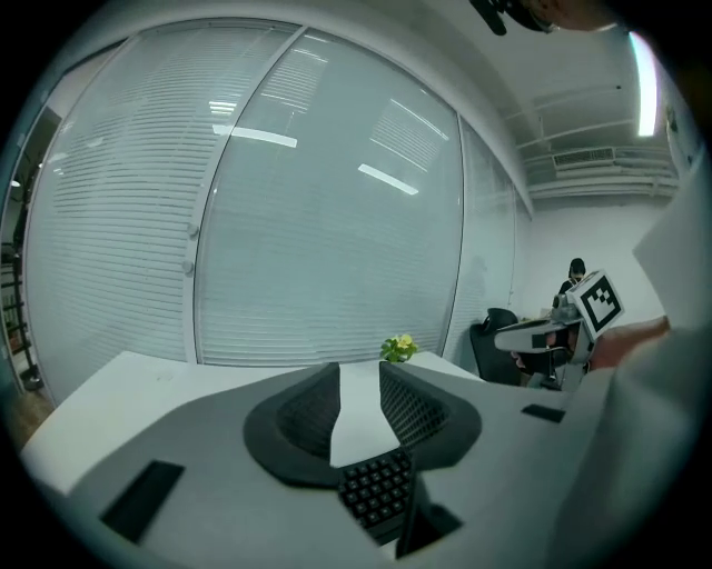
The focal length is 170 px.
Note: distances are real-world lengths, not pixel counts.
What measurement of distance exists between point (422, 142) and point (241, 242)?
0.901m

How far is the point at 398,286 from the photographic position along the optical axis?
0.658m

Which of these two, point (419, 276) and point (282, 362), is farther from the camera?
point (419, 276)

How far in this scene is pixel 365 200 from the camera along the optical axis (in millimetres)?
553

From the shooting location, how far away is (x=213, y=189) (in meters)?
0.330

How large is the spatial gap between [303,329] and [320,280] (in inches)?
6.33

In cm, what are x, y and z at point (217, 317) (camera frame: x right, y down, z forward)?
(-37.0, 9.6, 37.0)

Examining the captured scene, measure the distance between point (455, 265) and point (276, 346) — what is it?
0.904m

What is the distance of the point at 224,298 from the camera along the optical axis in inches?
14.83

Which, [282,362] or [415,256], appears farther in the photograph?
[415,256]

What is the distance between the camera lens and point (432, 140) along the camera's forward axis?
0.692 metres

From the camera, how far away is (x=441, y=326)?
822mm

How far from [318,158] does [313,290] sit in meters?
0.425

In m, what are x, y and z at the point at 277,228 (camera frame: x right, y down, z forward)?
(-0.217, -0.148, 0.430)

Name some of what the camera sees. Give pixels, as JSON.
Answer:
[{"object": "keyboard", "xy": [378, 493]}]

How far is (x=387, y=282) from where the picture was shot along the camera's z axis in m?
0.630

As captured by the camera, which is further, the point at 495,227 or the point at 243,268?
the point at 495,227

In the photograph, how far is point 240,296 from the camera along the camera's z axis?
39.8 cm
